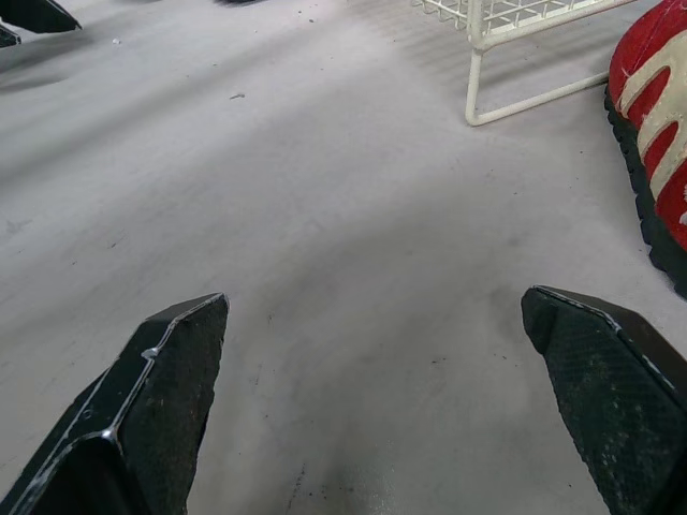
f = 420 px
The range from the camera to the surface at (639,171) is 139 mm.
The surface at (280,252) has a depth from the camera of 142 mm.
The surface at (167,49) appears at a camera distance of 281 mm.
Of the surface at (508,355) and the surface at (69,71), the more distant from the viewpoint is the surface at (69,71).
In camera coordinates, the surface at (500,382) has a depth of 103 mm.
The distance separating the surface at (442,410) and the surface at (69,71) is roughly 321 mm.
The picture puts the surface at (442,410) at a depth of 100 mm.
